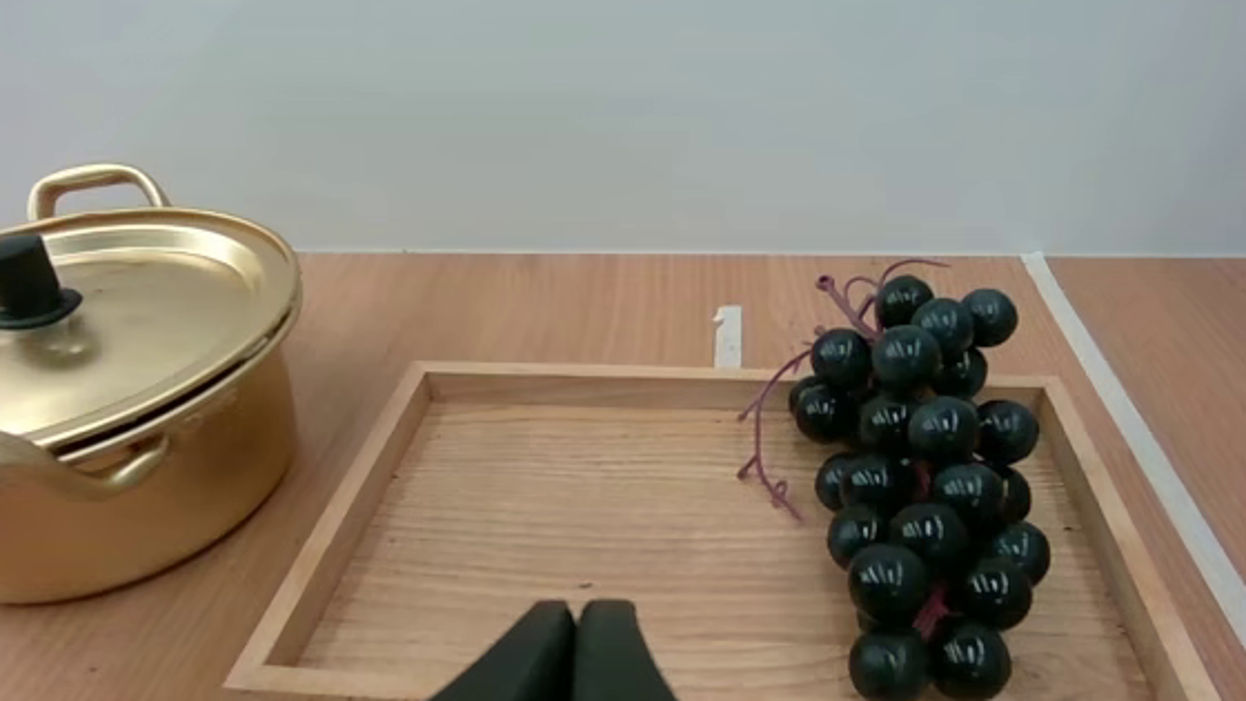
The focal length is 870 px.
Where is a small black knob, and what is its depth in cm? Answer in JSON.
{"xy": [12, 268], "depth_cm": 27.4}
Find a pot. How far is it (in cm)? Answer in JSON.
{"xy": [125, 390], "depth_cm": 26.3}
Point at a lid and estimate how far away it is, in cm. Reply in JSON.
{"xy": [165, 297], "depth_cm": 30.7}
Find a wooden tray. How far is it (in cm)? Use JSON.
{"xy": [506, 486], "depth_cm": 31.6}
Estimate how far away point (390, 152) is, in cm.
45.9
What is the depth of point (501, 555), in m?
0.288
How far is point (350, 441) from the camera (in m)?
0.353
